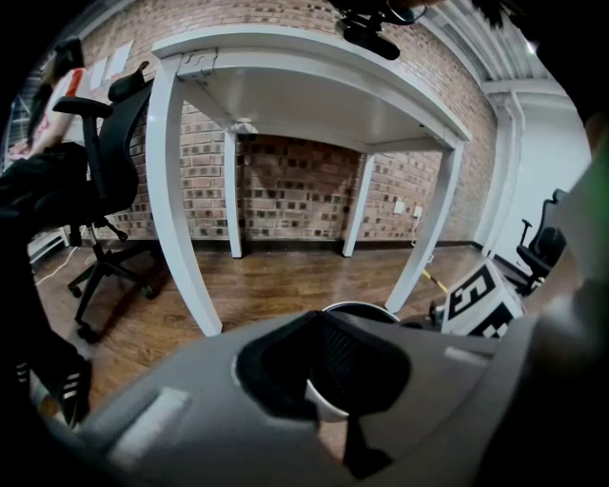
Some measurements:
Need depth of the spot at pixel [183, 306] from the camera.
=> About 42.8 centimeters.
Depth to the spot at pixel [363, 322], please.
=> Roughly 8.1 centimeters.
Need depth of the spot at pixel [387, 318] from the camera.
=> It's about 25.5 centimeters away.
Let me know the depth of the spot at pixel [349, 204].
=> It's 86.6 centimeters away.
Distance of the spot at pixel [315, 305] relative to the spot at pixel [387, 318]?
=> It's about 35.1 centimeters.
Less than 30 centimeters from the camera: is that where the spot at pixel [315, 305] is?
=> no
